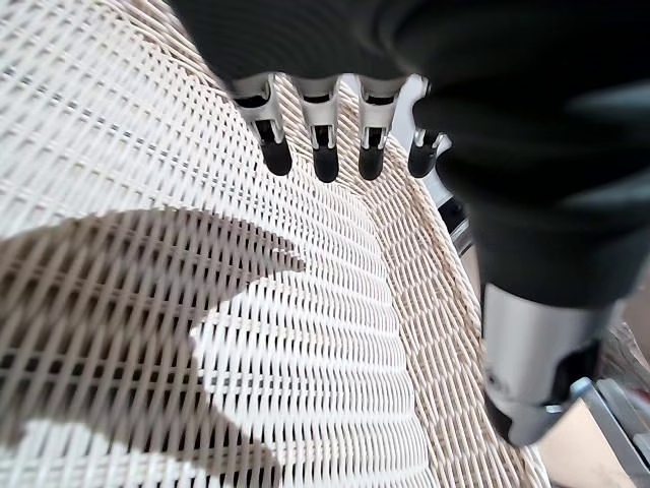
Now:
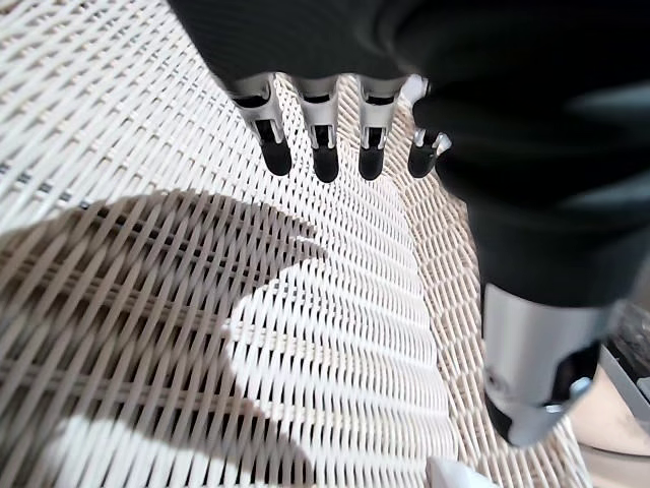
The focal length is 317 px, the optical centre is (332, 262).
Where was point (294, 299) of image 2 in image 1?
[256, 391]
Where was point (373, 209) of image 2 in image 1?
[341, 242]
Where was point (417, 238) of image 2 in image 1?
[389, 265]
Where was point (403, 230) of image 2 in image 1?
[374, 257]
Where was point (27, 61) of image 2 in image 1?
out of view
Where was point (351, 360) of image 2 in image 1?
[326, 445]
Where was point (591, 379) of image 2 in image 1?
on the gripper
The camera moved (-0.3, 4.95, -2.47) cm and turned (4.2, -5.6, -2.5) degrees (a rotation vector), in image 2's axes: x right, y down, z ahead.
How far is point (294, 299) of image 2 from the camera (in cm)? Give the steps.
In image 1: (256, 391)
Lens distortion: small
With the camera's turn undone = (256, 391) rotated by (-4.2, 5.6, 2.5) degrees = (280, 413)
Shift in y = 413 - 299 = 114 px
Pixels from centre = 413 - 262 = 151 px
Depth = (focal length × move down - pixels from centre × move ahead) / shift = (317 × 4.95 - 151 × (-2.47)) / 114 = (1569.15 - (-372.97)) / 114 = 1942.12 / 114 = 17.0 cm
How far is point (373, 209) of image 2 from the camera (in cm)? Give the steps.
In image 1: (341, 242)
Lens distortion: small
With the camera's turn undone = (341, 242) rotated by (-4.2, 5.6, 2.5) degrees = (373, 266)
Shift in y = 266 - 209 = 57 px
Pixels from centre = 266 - 262 = 4 px
Depth = (focal length × move down - pixels from centre × move ahead) / shift = (317 × 4.95 - 4 × (-2.47)) / 57 = (1569.15 - (-9.88)) / 57 = 1579.03 / 57 = 27.7 cm
